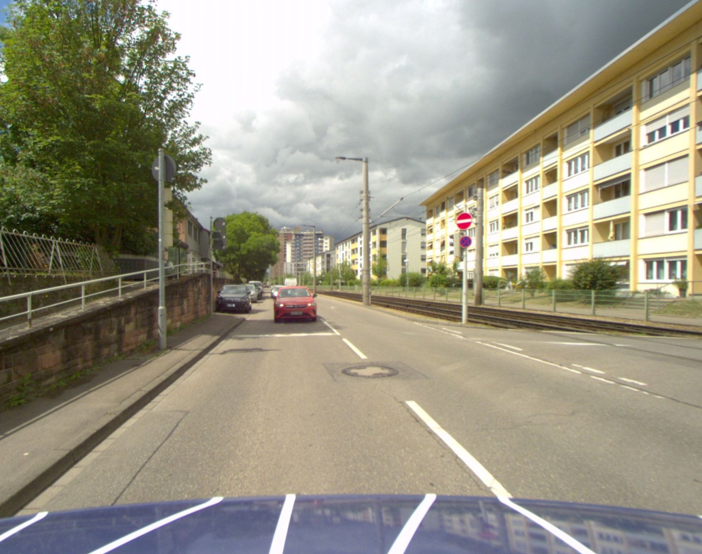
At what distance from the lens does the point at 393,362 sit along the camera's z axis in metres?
8.61

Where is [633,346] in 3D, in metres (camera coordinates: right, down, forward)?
(6.43, 1.65, 10.75)

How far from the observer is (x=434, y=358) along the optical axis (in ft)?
30.1

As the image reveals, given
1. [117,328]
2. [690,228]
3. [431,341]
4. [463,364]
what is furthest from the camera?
[690,228]

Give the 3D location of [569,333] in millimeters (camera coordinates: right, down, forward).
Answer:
(6410, 1742, 13595)

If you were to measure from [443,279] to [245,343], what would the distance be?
41.7 m

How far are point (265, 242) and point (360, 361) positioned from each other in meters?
36.1

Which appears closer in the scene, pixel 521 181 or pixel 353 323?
pixel 353 323

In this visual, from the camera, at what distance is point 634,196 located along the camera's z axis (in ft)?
90.5

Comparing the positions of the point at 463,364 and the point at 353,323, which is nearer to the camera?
the point at 463,364

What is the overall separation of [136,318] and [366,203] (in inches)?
811

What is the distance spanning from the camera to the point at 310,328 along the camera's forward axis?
1500 cm

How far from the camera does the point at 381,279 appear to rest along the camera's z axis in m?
80.0

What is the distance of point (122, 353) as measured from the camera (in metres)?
7.42

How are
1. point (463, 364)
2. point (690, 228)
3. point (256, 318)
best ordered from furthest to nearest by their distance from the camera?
point (690, 228), point (256, 318), point (463, 364)

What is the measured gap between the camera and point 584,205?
33119 mm

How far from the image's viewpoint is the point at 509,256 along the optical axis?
142ft

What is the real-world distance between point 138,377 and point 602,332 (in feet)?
45.5

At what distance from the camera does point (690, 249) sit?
78.2 ft

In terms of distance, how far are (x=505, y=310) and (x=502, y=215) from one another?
22725mm

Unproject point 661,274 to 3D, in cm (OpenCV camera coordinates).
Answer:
(1719, -5, 2640)

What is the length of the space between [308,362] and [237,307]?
13.1 metres

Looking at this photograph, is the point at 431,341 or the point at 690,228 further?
the point at 690,228
